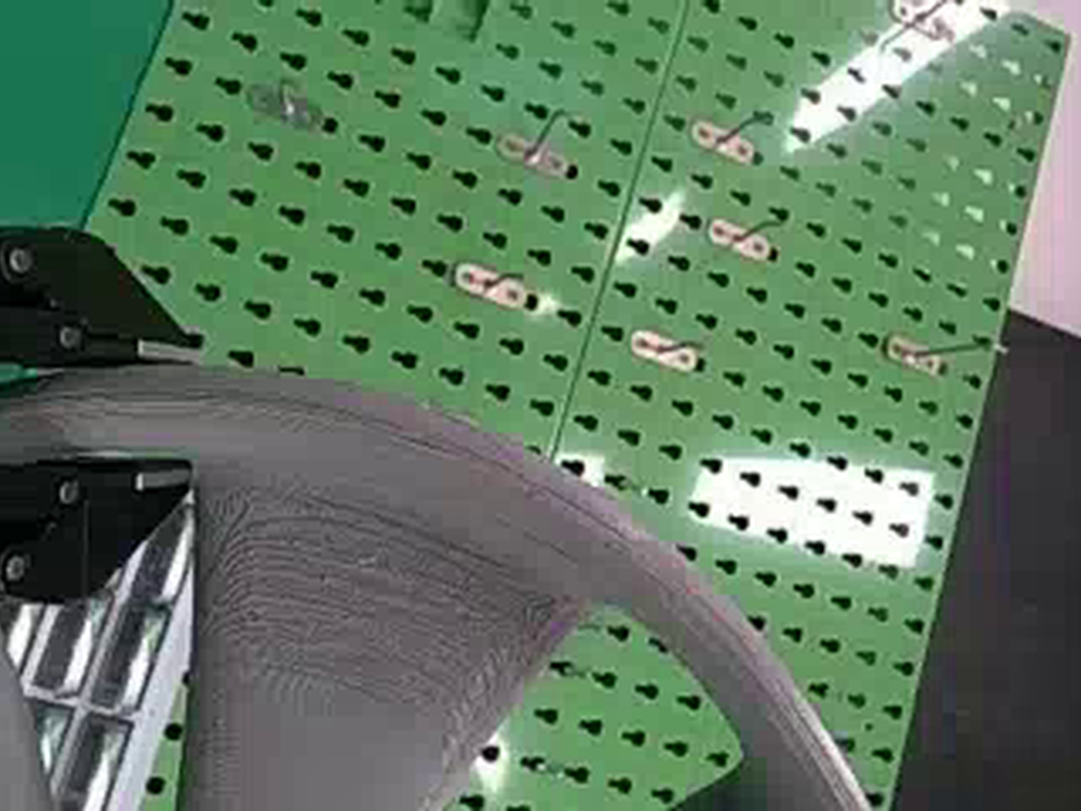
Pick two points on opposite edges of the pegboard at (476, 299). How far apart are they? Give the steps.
True size: about 98.8 cm
Endpoints: (94, 210), (979, 416)
Size in the image = sqrt((979 - 94)^2 + (416 - 210)^2) = 909 px
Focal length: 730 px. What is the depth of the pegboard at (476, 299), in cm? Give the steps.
Depth = focal length * true size / size in the image = 730 * 98.8 / 909 = 79.3 cm
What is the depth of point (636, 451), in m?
0.770
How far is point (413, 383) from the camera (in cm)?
72.7
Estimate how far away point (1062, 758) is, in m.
0.937
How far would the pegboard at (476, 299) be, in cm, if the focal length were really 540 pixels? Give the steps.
Depth = focal length * true size / size in the image = 540 * 98.8 / 909 = 58.7 cm
